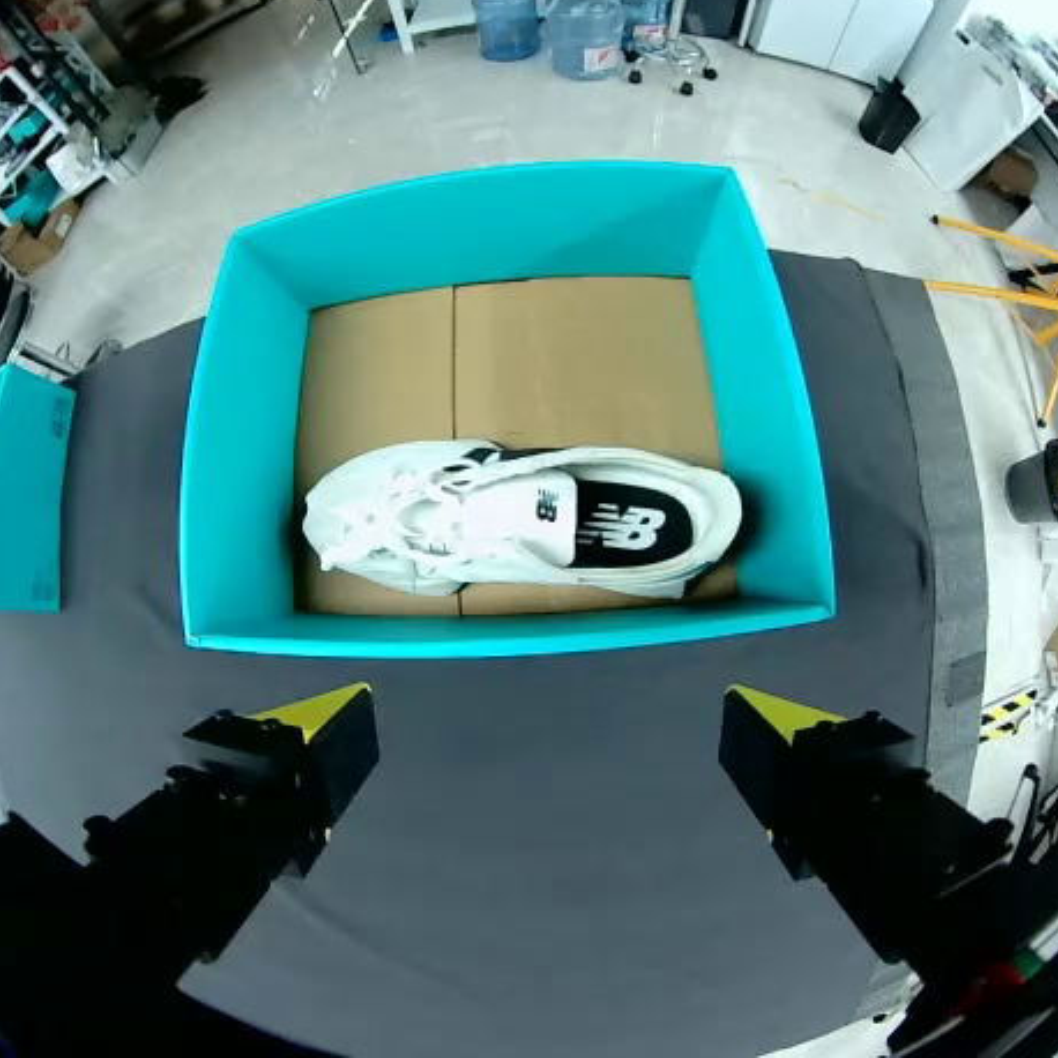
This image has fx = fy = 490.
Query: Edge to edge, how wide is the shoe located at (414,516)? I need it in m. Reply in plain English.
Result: The span of the shoe located at (414,516) from edge to edge is 0.073 m.
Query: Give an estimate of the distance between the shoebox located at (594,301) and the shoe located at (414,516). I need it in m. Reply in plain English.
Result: The distance separating the shoebox located at (594,301) and the shoe located at (414,516) is roughly 0.240 m.
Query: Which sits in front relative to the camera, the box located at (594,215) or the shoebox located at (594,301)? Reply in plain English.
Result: For the box located at (594,215) versus the shoebox located at (594,301), closer to the camera is the box.
